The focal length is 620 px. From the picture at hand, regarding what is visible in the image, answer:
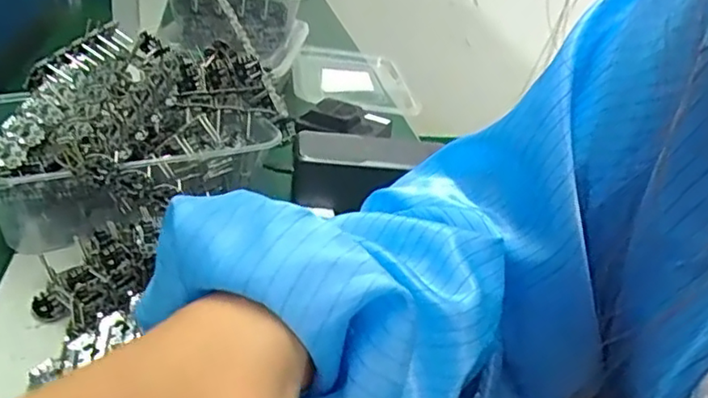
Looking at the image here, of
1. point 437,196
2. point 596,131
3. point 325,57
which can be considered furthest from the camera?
point 325,57

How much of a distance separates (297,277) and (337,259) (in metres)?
0.012

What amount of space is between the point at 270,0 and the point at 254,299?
0.500m

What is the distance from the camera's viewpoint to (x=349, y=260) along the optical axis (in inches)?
6.38

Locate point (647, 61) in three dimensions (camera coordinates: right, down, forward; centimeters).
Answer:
(10.3, -4.8, 22.4)

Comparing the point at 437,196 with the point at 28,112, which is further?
the point at 28,112

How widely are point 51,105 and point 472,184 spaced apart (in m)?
0.281

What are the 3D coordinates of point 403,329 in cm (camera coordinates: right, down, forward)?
(1.3, 3.4, 16.5)

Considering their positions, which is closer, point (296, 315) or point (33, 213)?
point (296, 315)

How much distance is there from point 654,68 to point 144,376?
0.632 ft

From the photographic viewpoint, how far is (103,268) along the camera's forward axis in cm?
37.7

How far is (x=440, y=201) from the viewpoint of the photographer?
307 mm

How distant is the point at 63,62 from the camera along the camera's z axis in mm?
431

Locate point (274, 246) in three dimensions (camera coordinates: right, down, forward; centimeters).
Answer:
(-2.1, 1.2, 16.3)

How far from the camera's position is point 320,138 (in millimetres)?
513

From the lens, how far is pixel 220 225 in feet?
0.555

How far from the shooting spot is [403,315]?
0.164 metres

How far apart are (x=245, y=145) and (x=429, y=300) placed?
0.268m

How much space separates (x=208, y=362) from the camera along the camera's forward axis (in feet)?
0.457

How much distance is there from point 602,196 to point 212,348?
0.171m

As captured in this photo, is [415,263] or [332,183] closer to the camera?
[415,263]

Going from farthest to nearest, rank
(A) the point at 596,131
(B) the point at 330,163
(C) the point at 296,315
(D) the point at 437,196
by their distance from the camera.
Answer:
(B) the point at 330,163 → (D) the point at 437,196 → (A) the point at 596,131 → (C) the point at 296,315

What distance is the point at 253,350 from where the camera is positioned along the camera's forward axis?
0.144 metres
